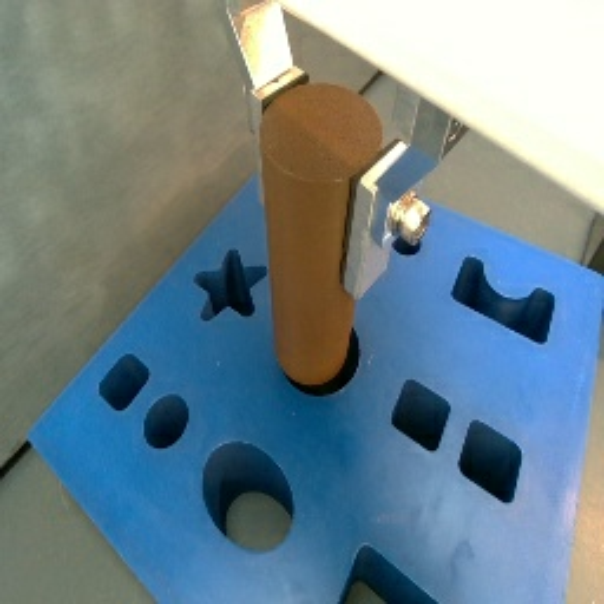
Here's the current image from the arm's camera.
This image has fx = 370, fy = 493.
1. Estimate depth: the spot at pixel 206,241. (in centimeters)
About 25.0 cm from the camera.
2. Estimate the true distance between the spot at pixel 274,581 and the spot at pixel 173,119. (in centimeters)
My estimate is 27.4 cm.
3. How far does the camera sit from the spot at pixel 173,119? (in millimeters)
The camera is 308 mm from the spot at pixel 173,119.
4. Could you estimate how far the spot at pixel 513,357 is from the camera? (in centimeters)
That's 18.8 cm.
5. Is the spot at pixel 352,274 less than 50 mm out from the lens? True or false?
false
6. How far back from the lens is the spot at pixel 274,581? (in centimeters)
Roughly 14.6 cm.
